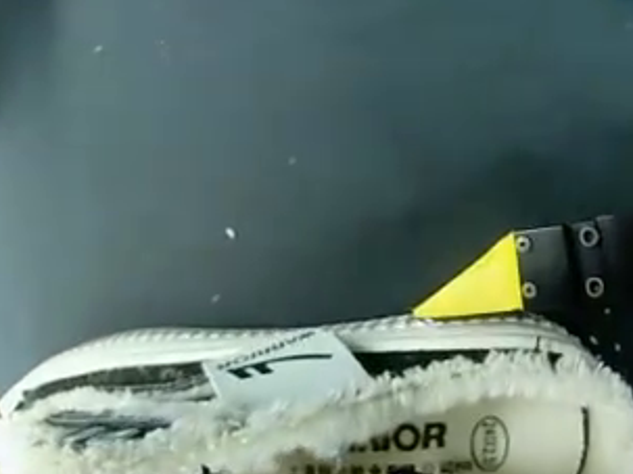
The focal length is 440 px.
- point (34, 282) vs point (174, 447) farther: Point (34, 282)
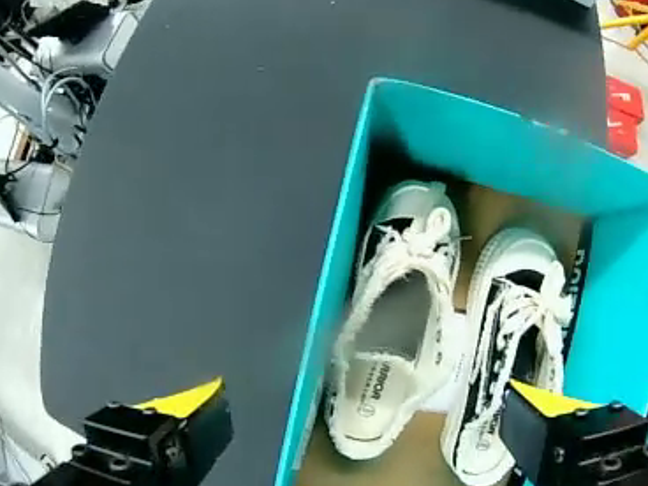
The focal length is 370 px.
- point (592, 134) vs point (379, 314) farther: Point (592, 134)
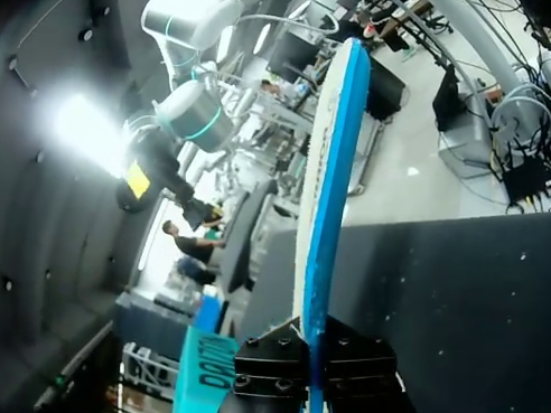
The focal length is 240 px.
- point (472, 399) vs point (372, 216) farther: Point (372, 216)
